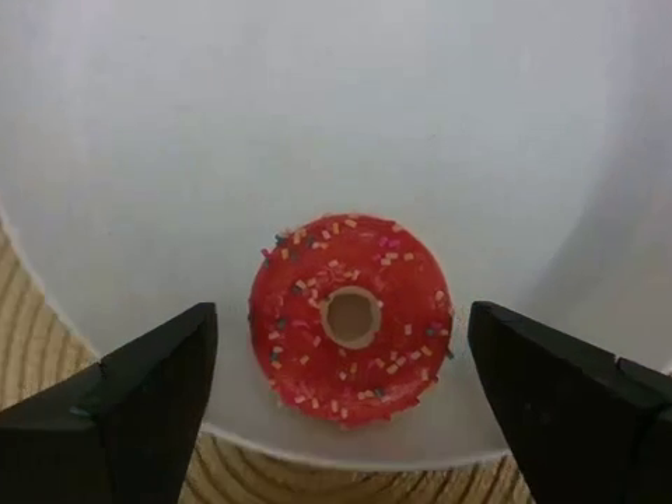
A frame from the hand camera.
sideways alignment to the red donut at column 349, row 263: Left 2mm.
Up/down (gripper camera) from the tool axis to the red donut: Up.
